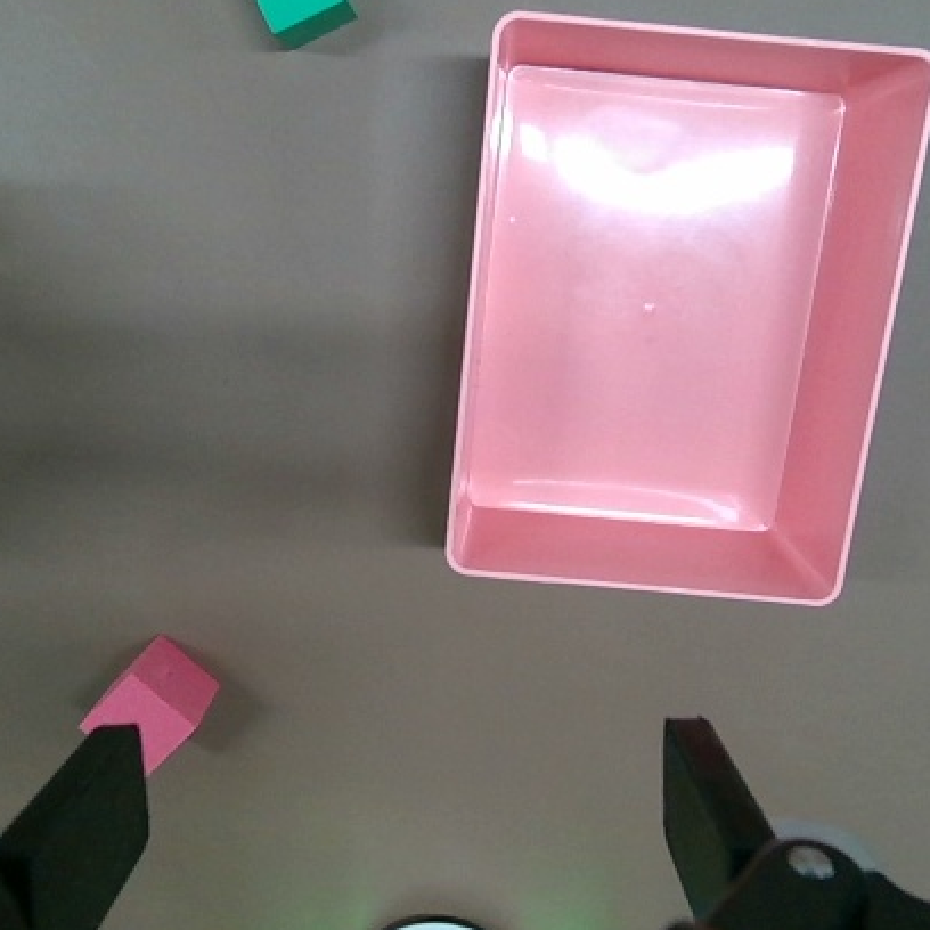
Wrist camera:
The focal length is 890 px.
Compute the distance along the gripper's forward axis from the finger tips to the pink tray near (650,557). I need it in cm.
Approximately 40.2 centimeters.
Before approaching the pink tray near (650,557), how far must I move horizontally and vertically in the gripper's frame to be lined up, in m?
Go 0.137 meters right and 0.082 meters down.
